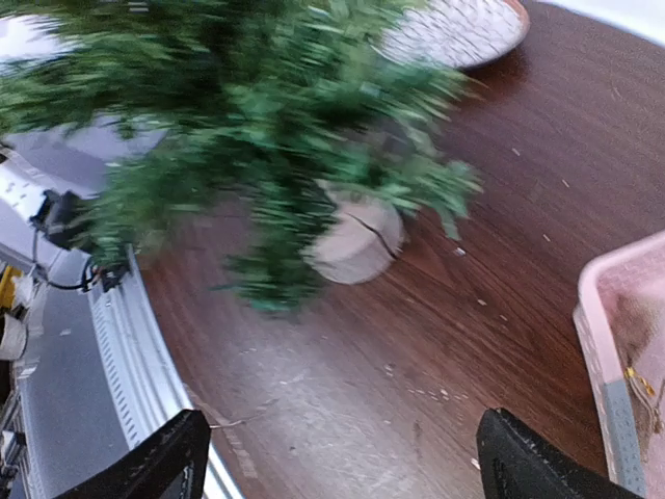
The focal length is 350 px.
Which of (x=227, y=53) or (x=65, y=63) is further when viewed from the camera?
(x=227, y=53)

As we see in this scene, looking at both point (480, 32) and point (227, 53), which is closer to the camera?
point (227, 53)

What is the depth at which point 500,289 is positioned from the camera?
25.8cm

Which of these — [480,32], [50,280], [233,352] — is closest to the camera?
[233,352]

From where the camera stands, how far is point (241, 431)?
0.294m

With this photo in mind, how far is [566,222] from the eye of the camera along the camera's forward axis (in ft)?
0.832

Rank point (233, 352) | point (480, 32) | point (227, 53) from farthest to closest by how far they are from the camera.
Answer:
point (480, 32)
point (233, 352)
point (227, 53)

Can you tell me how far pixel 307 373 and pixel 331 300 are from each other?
0.069 metres

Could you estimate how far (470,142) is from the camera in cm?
32.7

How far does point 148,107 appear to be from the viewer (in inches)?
5.49

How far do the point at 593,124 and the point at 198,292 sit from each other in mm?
472

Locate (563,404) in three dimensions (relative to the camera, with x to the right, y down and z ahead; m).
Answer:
(0.162, 0.113, 0.199)

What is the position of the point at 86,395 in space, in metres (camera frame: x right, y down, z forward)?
(-0.383, 0.227, 0.410)

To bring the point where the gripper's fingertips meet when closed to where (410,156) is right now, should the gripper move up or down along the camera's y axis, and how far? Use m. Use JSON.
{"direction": "up", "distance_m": 0.084}

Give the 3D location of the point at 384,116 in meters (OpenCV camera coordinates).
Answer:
(0.018, -0.050, 0.130)

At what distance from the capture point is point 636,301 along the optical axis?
0.192 metres

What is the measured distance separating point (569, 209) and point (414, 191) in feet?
0.747

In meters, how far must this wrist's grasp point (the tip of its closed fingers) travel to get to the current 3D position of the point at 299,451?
0.213

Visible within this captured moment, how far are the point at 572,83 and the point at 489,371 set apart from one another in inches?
12.57

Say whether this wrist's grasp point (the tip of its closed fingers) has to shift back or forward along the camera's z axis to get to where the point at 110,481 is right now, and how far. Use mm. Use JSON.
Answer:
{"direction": "back", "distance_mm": 40}

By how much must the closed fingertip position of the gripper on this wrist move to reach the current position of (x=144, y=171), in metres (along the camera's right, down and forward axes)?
(-0.093, -0.091, 0.056)

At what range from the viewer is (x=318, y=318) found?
314 millimetres

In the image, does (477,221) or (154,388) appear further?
(154,388)

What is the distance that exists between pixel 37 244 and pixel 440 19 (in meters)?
0.910

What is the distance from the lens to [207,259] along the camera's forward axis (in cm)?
41.1

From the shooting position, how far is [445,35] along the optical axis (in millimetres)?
405

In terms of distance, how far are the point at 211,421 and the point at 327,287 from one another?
183 mm
